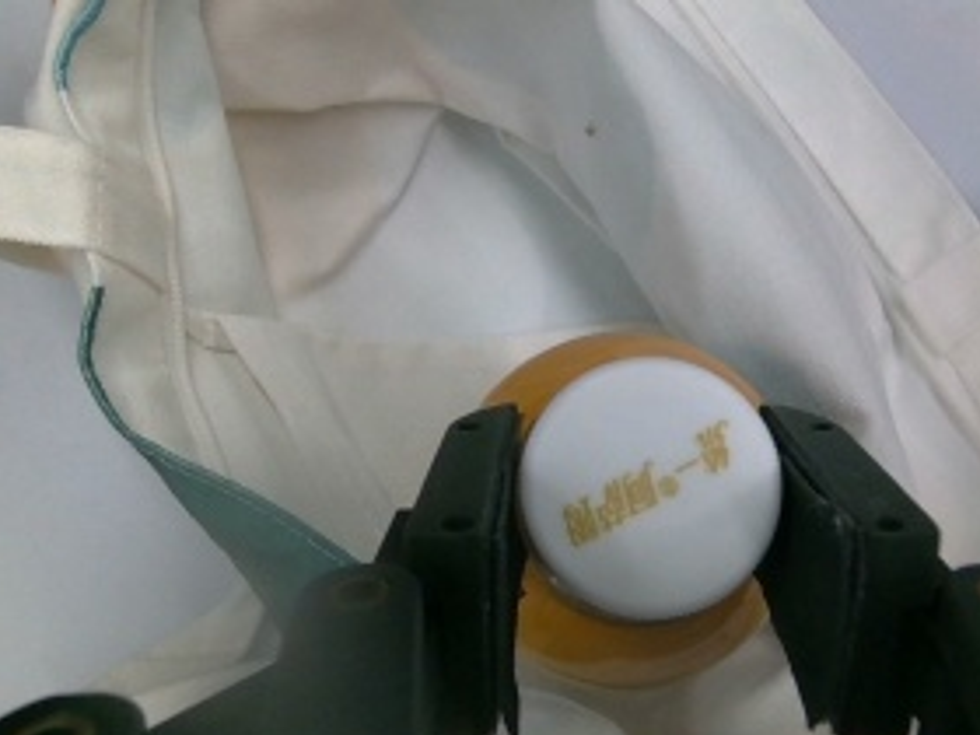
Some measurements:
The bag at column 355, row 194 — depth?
24.9 centimetres
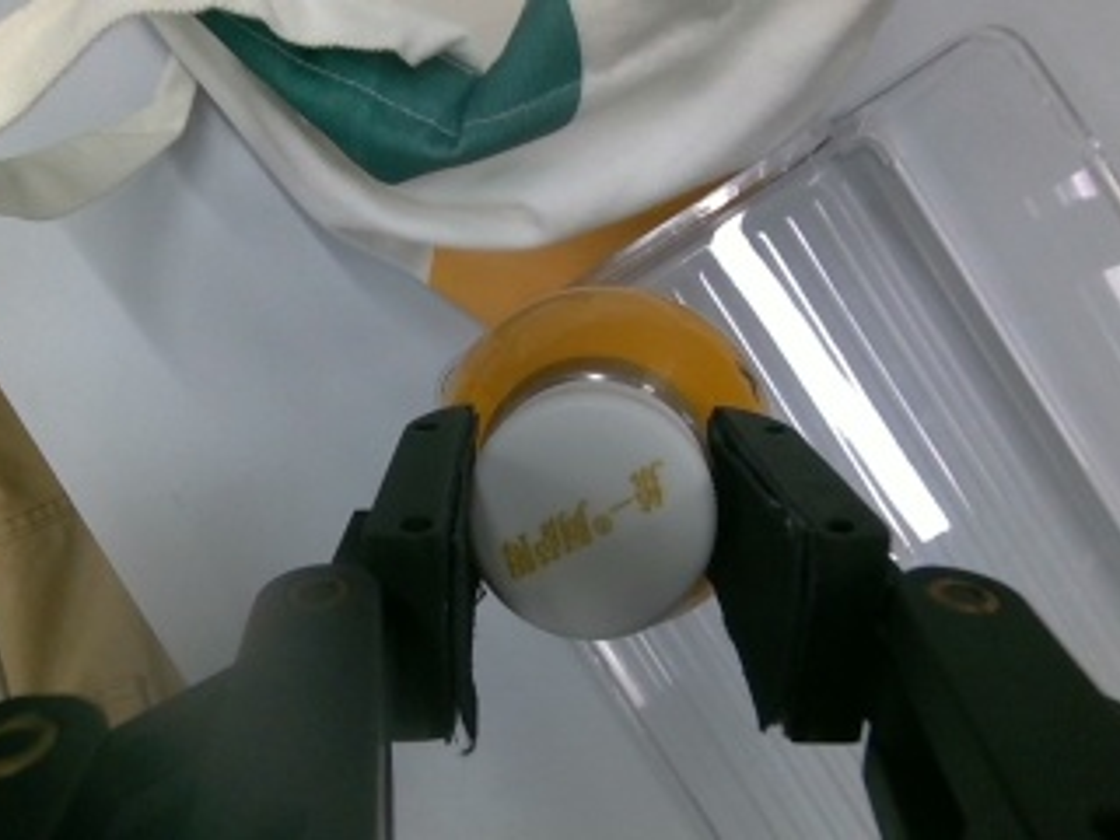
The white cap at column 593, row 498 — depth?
8.8 centimetres
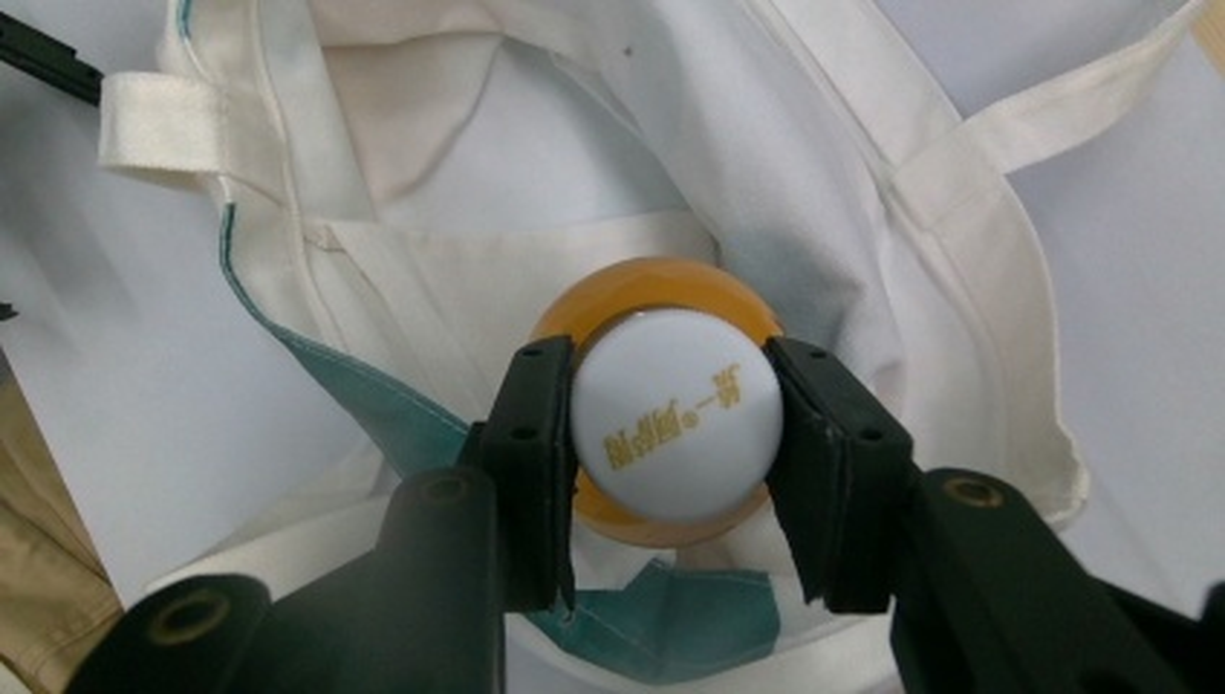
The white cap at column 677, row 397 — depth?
8.8 centimetres
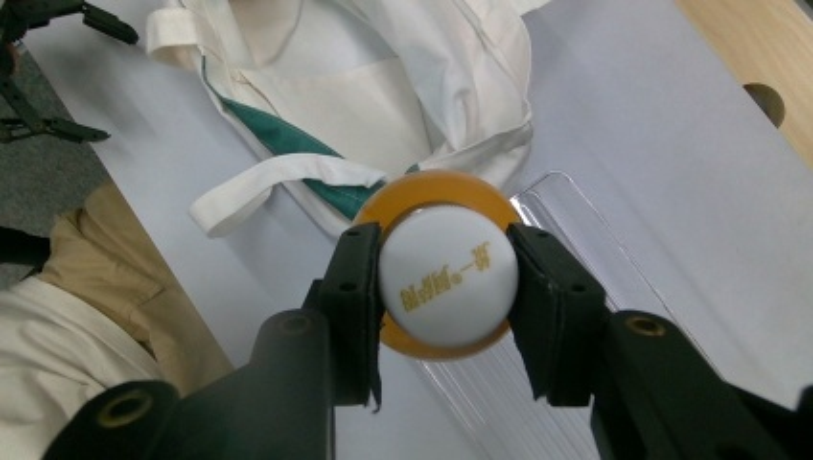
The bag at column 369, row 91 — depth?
36.3 centimetres
